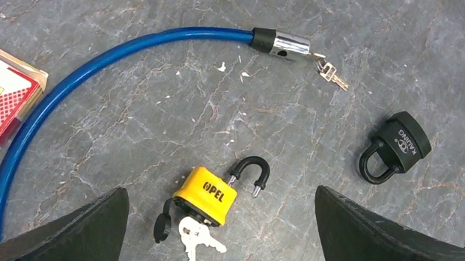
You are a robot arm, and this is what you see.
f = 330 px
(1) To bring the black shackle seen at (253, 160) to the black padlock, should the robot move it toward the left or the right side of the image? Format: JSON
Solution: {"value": "right"}
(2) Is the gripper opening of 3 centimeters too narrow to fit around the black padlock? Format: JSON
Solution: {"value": true}
